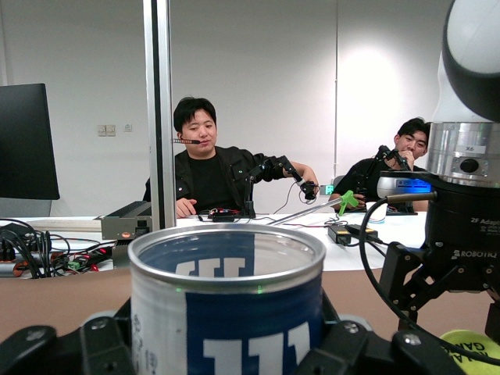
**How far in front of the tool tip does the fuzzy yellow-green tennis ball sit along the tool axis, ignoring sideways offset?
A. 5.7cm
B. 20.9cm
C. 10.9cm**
C.

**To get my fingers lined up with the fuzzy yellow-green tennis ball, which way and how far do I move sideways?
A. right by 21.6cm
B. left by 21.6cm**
A.

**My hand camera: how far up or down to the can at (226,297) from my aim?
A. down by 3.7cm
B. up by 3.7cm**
B.

